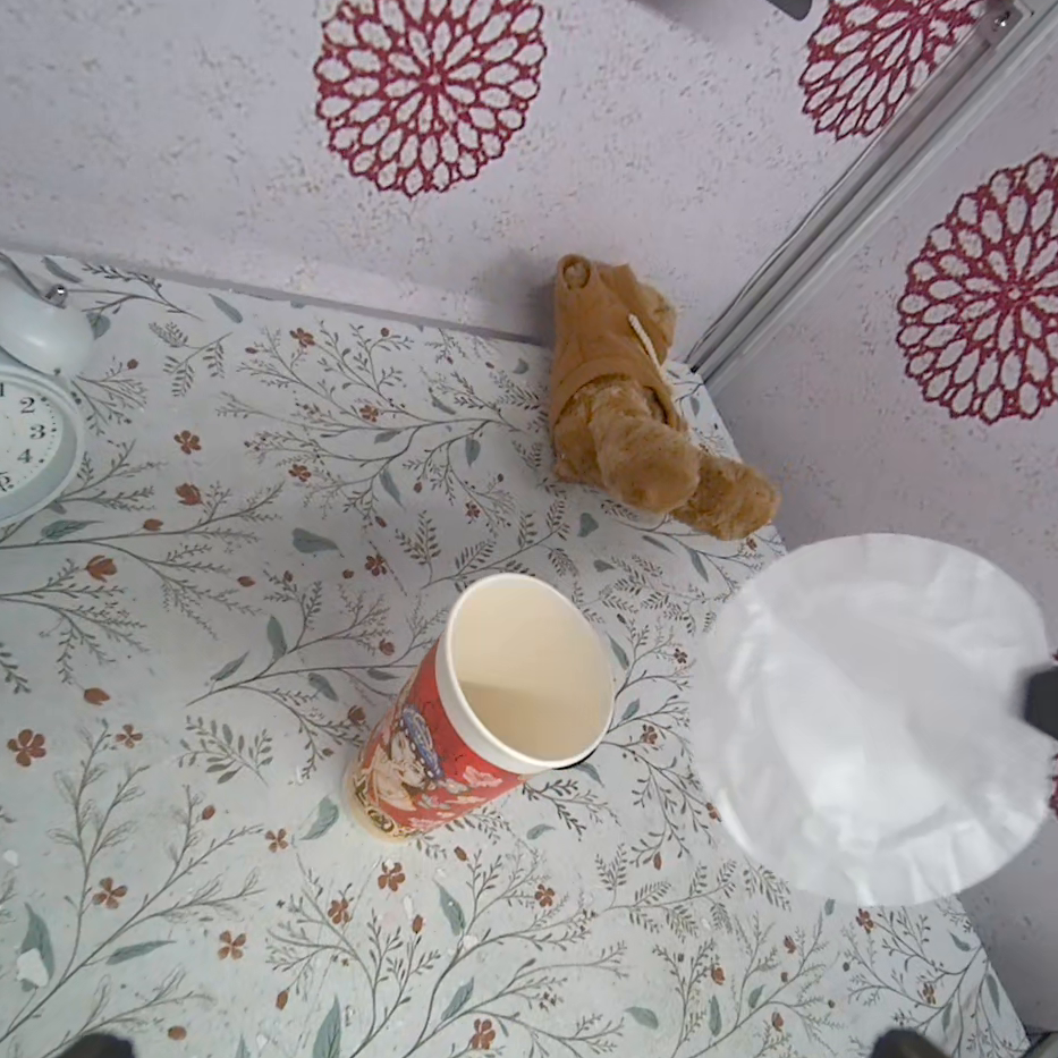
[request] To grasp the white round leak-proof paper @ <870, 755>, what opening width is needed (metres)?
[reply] Approximately 0.102 metres.
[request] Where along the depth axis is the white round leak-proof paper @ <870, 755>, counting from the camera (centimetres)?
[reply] About 23.8 centimetres.
